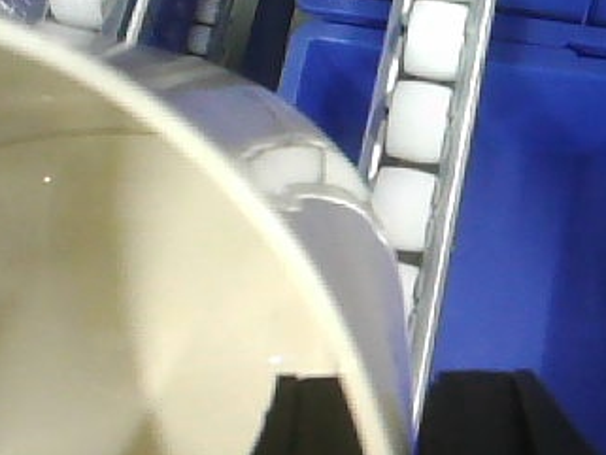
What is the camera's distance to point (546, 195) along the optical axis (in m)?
0.84

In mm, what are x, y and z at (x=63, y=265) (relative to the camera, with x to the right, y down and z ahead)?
(-44, 7, 179)

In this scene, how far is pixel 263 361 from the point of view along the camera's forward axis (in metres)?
0.16

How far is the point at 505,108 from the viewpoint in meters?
0.81

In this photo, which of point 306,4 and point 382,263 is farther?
point 306,4

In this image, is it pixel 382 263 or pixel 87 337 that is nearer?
pixel 382 263

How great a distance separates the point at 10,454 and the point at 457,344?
0.67 metres

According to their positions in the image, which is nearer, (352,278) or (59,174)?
(352,278)

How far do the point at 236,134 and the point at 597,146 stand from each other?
30.84 inches

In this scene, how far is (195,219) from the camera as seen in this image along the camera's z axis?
0.532 feet

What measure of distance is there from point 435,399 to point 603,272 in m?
0.75

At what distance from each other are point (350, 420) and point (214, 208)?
0.223 ft

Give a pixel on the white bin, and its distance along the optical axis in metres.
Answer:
(48, 389), 0.186 metres

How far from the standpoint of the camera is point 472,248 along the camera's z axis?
0.84 metres

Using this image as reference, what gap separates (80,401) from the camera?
187mm

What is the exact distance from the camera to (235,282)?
0.16m

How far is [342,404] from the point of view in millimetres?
100

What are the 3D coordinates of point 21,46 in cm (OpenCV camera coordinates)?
(-2.8, -1.8, 9.7)
